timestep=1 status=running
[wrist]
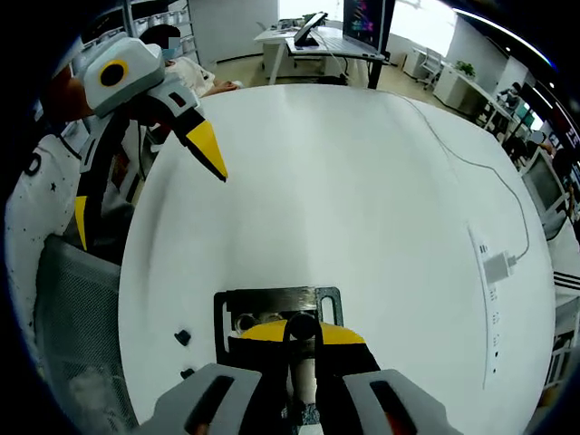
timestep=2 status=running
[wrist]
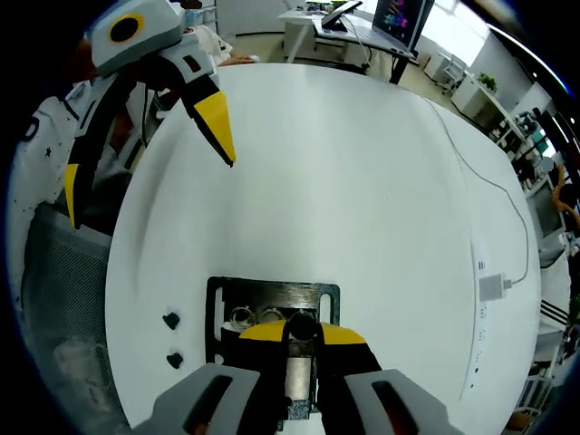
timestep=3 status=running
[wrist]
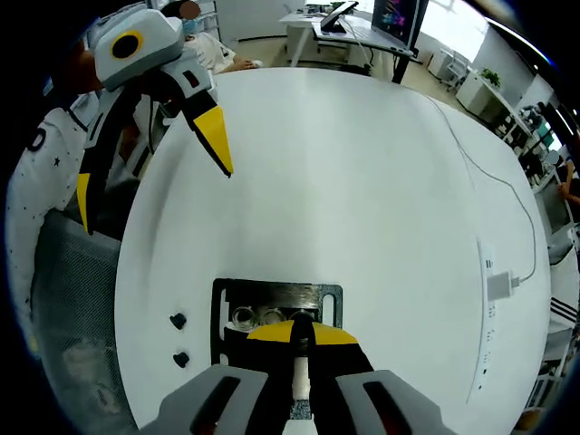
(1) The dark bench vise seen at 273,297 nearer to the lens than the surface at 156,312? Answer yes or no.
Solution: Yes
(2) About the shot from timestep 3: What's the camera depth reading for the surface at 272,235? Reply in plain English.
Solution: The surface at 272,235 sits 21.3 cm from the camera.
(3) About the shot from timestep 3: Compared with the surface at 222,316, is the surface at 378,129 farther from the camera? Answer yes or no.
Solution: Yes
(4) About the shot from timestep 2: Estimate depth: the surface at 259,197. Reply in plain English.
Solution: The surface at 259,197 lies at roughly 22.0 cm from the camera.
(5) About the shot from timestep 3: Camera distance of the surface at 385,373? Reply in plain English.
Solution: The surface at 385,373 is at a depth of 4.9 cm.
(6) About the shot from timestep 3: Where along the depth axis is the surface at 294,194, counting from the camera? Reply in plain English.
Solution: In camera coordinates, the surface at 294,194 has a depth of 23.1 cm.
